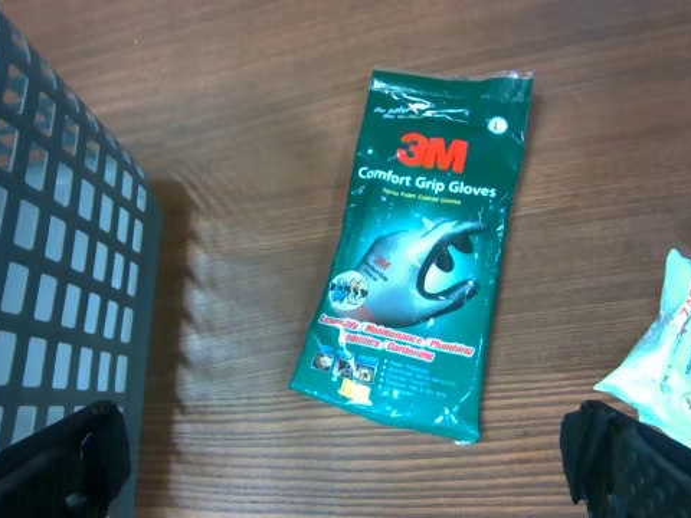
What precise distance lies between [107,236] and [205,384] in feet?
0.457

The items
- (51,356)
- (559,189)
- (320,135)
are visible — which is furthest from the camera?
(320,135)

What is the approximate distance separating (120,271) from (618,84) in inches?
17.00

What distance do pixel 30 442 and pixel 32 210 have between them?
23.7 centimetres

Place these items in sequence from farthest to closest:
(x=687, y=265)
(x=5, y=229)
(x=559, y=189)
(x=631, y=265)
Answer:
(x=559, y=189) > (x=631, y=265) > (x=687, y=265) > (x=5, y=229)

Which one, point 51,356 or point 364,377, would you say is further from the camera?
point 364,377

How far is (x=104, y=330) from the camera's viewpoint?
0.325 metres

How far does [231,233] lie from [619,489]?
0.377 meters

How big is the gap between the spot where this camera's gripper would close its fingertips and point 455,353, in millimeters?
255

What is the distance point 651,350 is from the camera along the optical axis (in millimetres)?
302

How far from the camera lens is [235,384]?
0.377 m

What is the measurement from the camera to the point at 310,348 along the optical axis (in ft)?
1.160

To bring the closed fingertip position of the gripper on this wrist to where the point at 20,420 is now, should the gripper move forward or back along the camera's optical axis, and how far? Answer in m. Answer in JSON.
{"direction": "forward", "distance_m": 0.152}

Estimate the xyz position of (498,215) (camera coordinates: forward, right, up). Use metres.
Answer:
(0.364, 0.120, 0.034)

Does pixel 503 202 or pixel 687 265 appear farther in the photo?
pixel 503 202

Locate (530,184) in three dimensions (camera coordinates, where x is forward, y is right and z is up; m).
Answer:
(0.380, 0.151, 0.061)

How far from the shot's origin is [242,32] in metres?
0.492

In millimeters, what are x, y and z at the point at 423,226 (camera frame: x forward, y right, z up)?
(370, 62, 26)

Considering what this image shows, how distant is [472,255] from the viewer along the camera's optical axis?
357 millimetres

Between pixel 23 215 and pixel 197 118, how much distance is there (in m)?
0.241

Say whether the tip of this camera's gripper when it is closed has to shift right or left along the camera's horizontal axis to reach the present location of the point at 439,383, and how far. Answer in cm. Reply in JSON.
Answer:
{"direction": "right", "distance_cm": 6.6}

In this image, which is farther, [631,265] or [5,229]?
[631,265]

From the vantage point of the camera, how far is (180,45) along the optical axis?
0.504 meters

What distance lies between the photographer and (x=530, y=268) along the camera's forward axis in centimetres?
35.9

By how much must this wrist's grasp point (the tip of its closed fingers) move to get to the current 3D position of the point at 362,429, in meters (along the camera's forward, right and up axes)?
(0.252, 0.012, -0.093)

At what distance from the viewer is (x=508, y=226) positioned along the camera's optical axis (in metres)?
0.373

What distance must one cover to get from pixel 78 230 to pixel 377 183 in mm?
221
